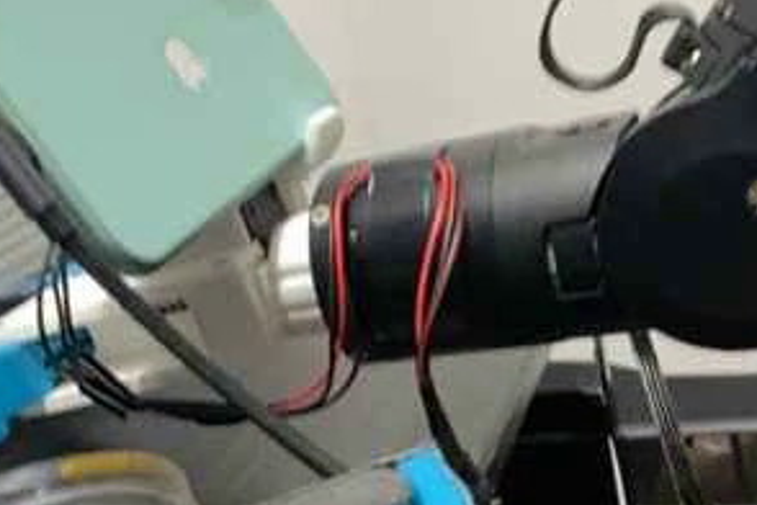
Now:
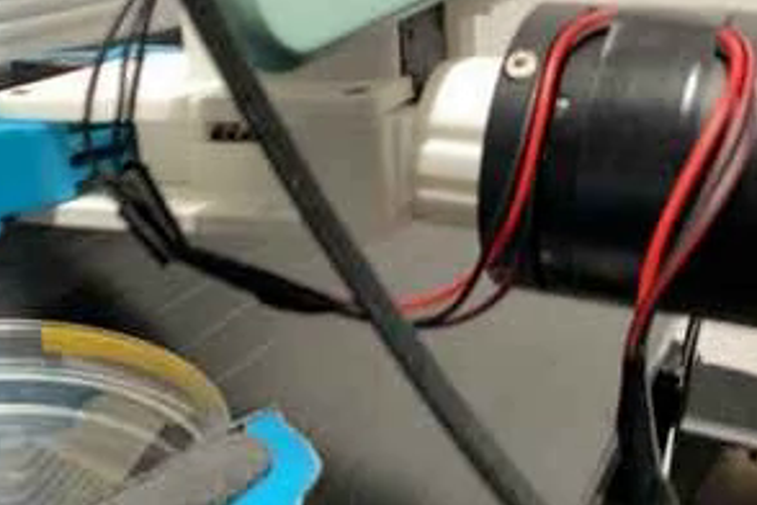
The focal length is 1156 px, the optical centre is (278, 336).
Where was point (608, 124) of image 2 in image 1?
[382, 239]
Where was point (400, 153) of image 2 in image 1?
[264, 294]
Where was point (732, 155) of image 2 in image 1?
[454, 240]
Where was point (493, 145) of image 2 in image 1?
[316, 273]
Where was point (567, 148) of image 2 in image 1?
[363, 261]
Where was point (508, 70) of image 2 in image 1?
[313, 221]
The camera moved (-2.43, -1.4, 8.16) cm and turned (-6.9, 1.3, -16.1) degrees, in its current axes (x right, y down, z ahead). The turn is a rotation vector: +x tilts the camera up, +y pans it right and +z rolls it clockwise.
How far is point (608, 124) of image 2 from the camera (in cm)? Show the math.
Same point in image 1: (382, 239)
Lens distortion: small
Without the rotation = (382, 239) rotated by (6.9, -1.3, 16.1) degrees = (400, 129)
Disparity in x = 400 − 608 = -208 px
Pixels from centre = 400 − 278 = 122 px
Depth = (focal length × move right − pixels from centre × move ahead) / disparity = (1156 × (-2.43) − 122 × 8.16) / (-208) = (-2809.08 − 995.52) / (-208) = -3804.6 / (-208) = 18.3 cm
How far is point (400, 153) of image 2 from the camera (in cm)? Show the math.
Same point in image 1: (264, 294)
Lens distortion: small
Without the rotation = (264, 294) rotated by (6.9, -1.3, 16.1) degrees = (270, 149)
Disparity in x = 270 − 400 = -130 px
Pixels from centre = 270 − 278 = -8 px
Depth = (focal length × move right − pixels from centre × move ahead) / disparity = (1156 × (-2.43) − (-8) × 8.16) / (-130) = (-2809.08 − (-65.28)) / (-130) = -2743.8 / (-130) = 21.1 cm
